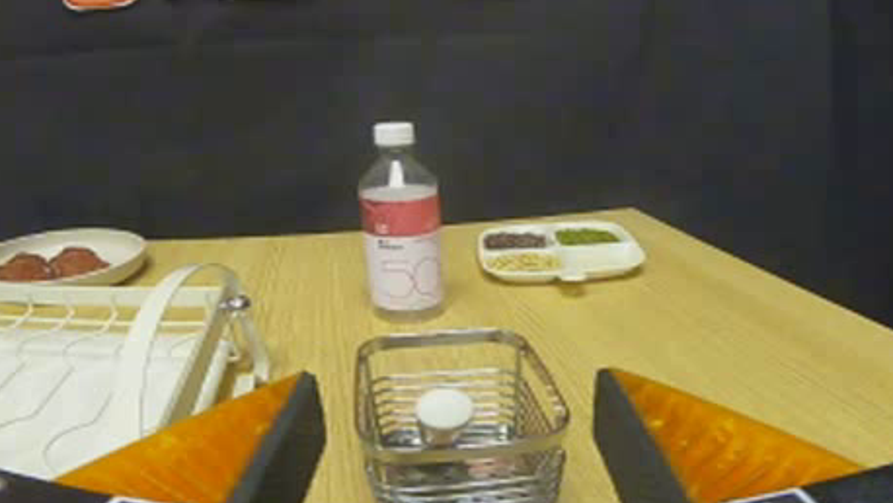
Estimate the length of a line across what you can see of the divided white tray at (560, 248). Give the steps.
True span ≈ 16.5 cm
Edges: (476, 251), (644, 251)
Span in the image = 644 - 476 = 168 px
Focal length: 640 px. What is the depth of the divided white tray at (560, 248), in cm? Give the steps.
Distance = focal length × true span / span in the image = 640 × 16.5 / 168 = 62.9 cm
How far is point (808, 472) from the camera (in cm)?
8.4
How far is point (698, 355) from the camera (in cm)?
39.4
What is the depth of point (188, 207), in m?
0.764
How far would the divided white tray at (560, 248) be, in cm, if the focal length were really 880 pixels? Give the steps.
Distance = focal length × true span / span in the image = 880 × 16.5 / 168 = 86.4 cm
